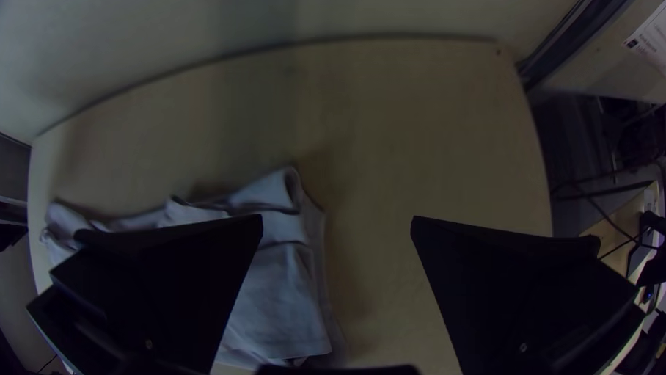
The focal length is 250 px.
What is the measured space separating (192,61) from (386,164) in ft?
1.01

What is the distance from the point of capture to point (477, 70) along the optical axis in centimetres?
26.3

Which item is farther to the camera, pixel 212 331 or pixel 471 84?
pixel 471 84

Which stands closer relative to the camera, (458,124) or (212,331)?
(212,331)

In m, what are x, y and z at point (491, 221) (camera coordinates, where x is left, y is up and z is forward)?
(-0.177, -0.044, 0.243)

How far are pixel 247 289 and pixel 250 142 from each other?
6.22 inches

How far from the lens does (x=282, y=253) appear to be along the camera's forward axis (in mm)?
222

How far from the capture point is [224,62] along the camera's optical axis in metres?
0.29

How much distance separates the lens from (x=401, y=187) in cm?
25.4

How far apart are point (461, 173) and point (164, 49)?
41.9cm

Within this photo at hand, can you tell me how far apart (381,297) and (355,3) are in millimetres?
325

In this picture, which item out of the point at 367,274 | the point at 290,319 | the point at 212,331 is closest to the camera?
the point at 212,331

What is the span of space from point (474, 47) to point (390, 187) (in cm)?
23.3

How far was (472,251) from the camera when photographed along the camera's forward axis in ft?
0.22

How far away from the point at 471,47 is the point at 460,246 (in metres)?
0.32

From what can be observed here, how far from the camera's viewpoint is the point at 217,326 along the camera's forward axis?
2.90 inches

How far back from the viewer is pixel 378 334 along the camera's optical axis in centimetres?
23.9

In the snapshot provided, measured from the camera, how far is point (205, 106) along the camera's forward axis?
0.28m

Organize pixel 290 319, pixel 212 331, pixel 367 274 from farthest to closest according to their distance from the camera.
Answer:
pixel 367 274 > pixel 290 319 > pixel 212 331

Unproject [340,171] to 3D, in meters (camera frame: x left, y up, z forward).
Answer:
(-0.008, 0.017, 0.260)

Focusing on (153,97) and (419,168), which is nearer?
(419,168)

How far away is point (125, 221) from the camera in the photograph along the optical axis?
26.5 centimetres

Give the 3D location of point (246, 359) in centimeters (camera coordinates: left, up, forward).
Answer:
(10.3, -21.1, 23.8)
